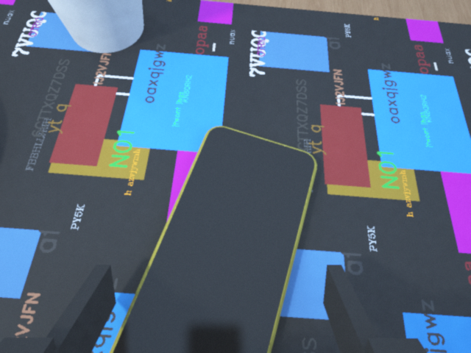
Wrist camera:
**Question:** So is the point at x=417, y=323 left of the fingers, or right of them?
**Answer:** Right.

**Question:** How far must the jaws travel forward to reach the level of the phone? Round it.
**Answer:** 2 cm.

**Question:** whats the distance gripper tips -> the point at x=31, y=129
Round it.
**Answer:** 16 cm.

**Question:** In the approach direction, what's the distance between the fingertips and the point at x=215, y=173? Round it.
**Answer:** 5 cm.

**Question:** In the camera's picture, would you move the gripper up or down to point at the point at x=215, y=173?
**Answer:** Up.

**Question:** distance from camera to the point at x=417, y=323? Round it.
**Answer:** 19 cm.

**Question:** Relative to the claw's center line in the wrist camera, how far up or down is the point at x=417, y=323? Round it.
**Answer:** 3 cm down.

